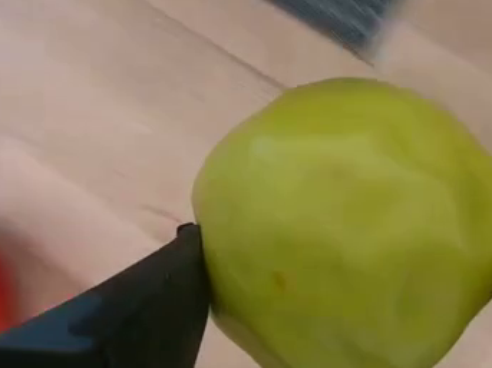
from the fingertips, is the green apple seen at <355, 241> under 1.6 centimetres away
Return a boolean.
false
